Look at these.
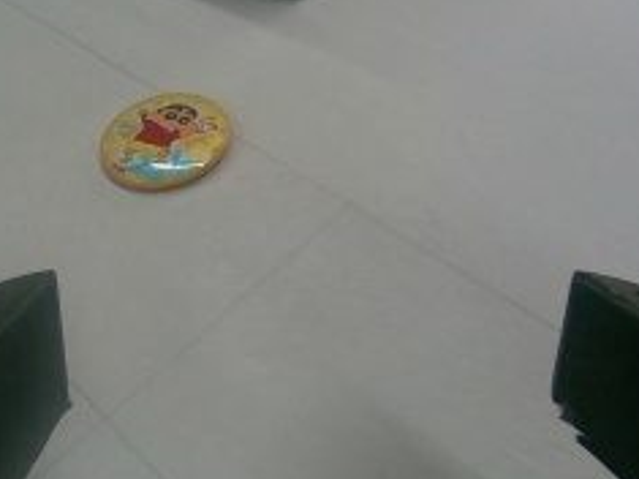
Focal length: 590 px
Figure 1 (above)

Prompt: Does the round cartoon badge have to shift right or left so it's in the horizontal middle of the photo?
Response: right

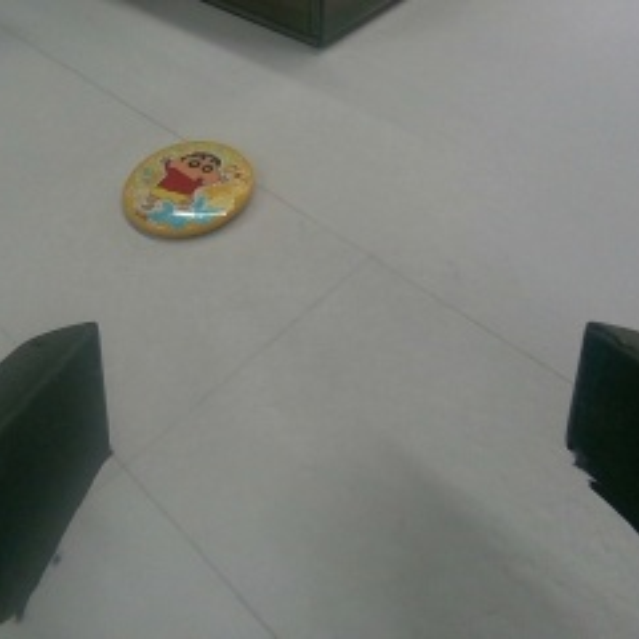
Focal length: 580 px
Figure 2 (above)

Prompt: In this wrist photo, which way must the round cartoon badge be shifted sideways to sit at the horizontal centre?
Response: right

